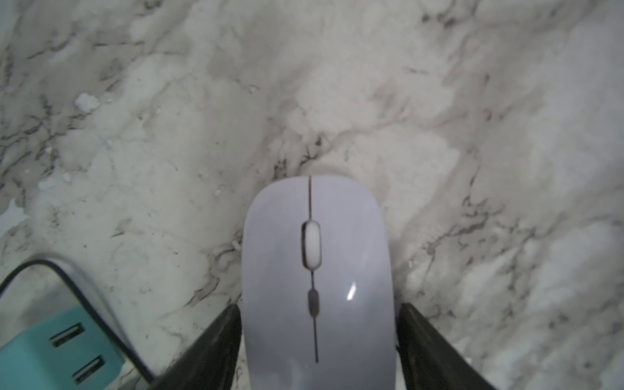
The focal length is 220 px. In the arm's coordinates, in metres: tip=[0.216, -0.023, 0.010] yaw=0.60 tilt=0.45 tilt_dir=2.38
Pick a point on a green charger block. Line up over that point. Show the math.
Green charger block: pixel (61, 355)
Spot straight below the gripper: (316, 309)
Gap right in the picture ≈ -0.109 m
Gap up in the picture ≈ -0.015 m
Picture right, in the arm's axes = (cos(yaw), sin(yaw)) = (cos(0.60), sin(0.60)) = (0.825, 0.565)
Picture up, in the arm's axes = (-sin(yaw), cos(yaw)) = (-0.565, 0.825)
Move = gap right · picture right + gap up · picture up = -0.109 · (0.825, 0.565) + (-0.015) · (-0.565, 0.825) = (-0.081, -0.074) m
Target = tip + move = (0.216, -0.023) + (-0.081, -0.074) = (0.135, -0.097) m
Length of the move = √((-0.081)² + (-0.074)²) = 0.110 m
Lined up before moving (within 0.02 m)? 0.110 ≥ 0.02, so no
